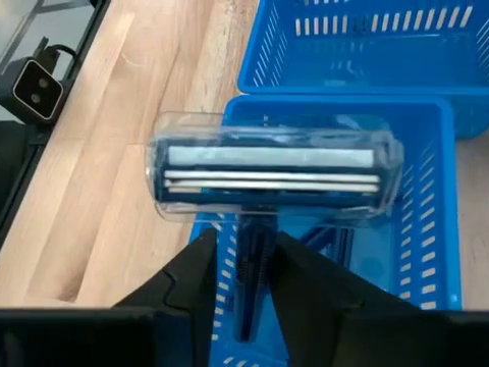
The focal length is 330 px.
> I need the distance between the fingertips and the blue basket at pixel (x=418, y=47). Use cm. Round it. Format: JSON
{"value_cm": 22}
